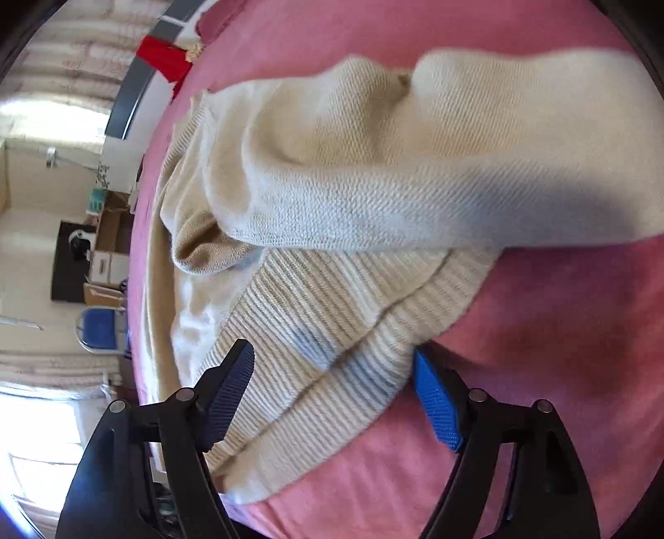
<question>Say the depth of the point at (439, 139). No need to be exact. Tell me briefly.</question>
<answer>Its depth is about 10 cm.</answer>
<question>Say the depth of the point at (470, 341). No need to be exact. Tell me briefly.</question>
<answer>Its depth is about 9 cm.</answer>
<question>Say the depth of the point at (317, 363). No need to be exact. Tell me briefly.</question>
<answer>Its depth is about 13 cm.</answer>
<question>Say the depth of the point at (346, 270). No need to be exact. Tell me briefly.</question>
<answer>Its depth is about 12 cm.</answer>
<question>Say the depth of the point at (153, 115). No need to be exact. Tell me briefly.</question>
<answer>Its depth is about 122 cm.</answer>
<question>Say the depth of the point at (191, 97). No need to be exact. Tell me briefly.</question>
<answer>Its depth is about 55 cm.</answer>
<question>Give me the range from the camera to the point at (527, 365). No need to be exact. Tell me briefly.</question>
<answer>It's about 7 cm away.</answer>
